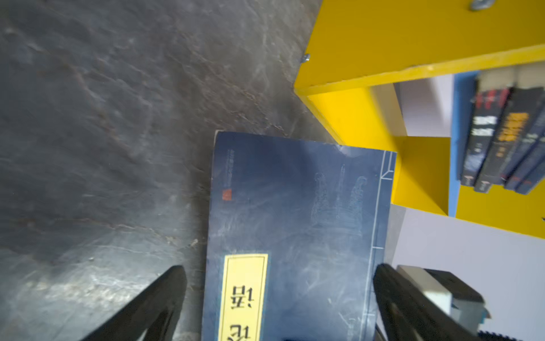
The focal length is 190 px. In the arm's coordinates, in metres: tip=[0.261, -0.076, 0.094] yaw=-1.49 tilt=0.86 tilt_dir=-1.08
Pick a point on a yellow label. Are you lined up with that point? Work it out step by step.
Yellow label: pixel (245, 268)
Spot straight below the gripper: (222, 243)
Error right in the picture ≈ 0.013 m
Error up in the picture ≈ -0.019 m
Picture right, in the arm's axes = (cos(yaw), sin(yaw)) = (cos(-1.49), sin(-1.49)) = (0.081, -0.997)
Picture up, in the arm's axes = (-sin(yaw), cos(yaw)) = (0.997, 0.081)
Move = error right × picture right + error up × picture up = 0.013 × (0.081, -0.997) + (-0.019) × (0.997, 0.081) = (-0.018, -0.014) m
New position = tip + move = (0.261, -0.076) + (-0.018, -0.014) = (0.243, -0.090) m
Length of the move = √((-0.018)² + (-0.014)²) = 0.023 m
Lined up (within 0.02 m)? 0.023 ≥ 0.02, so no
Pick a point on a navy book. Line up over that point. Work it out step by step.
Navy book: pixel (299, 197)
Spot straight below the gripper: (222, 243)
Error right in the picture ≈ 0.044 m
Error up in the picture ≈ 0.026 m
Picture right, in the arm's axes = (cos(yaw), sin(yaw)) = (cos(-1.49), sin(-1.49)) = (0.081, -0.997)
Picture up, in the arm's axes = (-sin(yaw), cos(yaw)) = (0.997, 0.081)
Move = error right × picture right + error up × picture up = 0.044 × (0.081, -0.997) + 0.026 × (0.997, 0.081) = (0.029, -0.042) m
New position = tip + move = (0.261, -0.076) + (0.029, -0.042) = (0.290, -0.118) m
Length of the move = √(0.029² + (-0.042)²) = 0.051 m
Lined up to begin with (within 0.02 m)? 0.051 ≥ 0.02, so no
